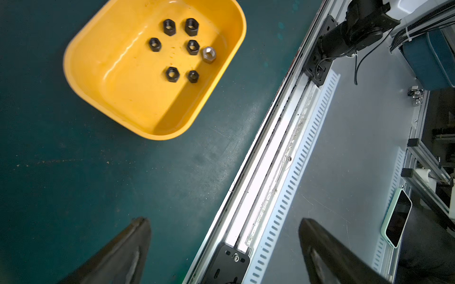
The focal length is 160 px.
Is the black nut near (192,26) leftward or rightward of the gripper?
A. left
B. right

A

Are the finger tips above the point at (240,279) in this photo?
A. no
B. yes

B

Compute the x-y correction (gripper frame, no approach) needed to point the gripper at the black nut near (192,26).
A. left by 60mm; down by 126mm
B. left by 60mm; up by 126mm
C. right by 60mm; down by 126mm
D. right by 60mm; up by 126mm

B

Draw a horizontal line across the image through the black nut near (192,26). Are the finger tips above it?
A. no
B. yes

A

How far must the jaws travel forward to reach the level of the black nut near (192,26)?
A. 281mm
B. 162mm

A

